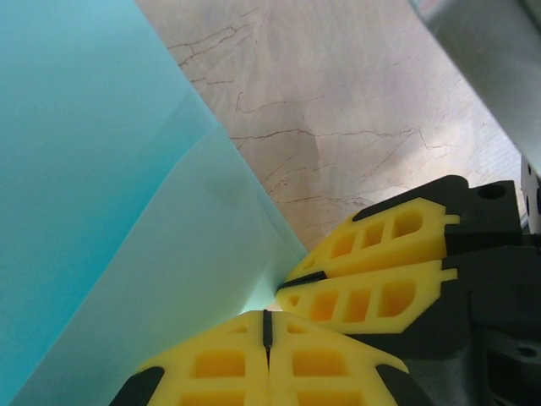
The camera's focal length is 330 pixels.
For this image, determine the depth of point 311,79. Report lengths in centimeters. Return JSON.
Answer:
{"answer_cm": 10.4}
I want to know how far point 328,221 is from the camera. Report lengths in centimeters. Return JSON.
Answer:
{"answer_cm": 13.1}
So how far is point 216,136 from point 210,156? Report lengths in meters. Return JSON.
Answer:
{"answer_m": 0.005}
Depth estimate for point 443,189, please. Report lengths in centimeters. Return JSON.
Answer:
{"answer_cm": 9.8}
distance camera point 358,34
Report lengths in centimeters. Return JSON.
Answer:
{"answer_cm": 11.1}
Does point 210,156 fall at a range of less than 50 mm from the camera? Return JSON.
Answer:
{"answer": false}
